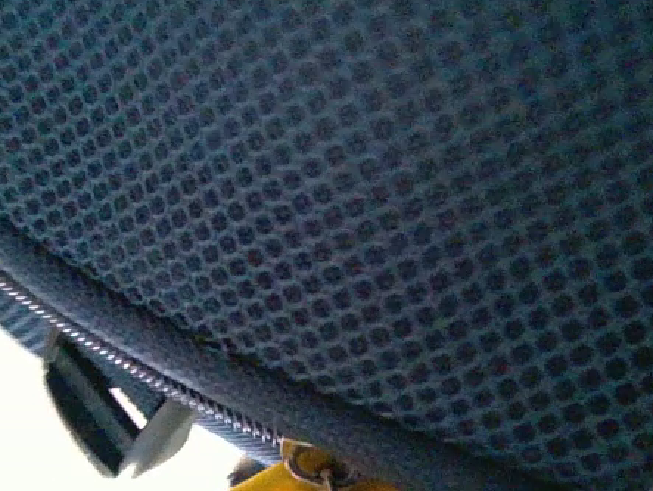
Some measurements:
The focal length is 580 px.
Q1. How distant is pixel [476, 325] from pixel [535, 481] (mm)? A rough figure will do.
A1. 21 mm

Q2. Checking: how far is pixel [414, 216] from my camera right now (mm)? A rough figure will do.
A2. 74 mm

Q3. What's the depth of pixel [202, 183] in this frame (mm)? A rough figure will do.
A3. 82 mm

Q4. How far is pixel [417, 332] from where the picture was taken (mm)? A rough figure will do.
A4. 75 mm

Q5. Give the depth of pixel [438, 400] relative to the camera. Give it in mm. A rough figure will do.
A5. 74 mm

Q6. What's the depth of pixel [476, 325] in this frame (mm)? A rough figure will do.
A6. 74 mm

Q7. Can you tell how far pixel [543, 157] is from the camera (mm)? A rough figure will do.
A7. 69 mm

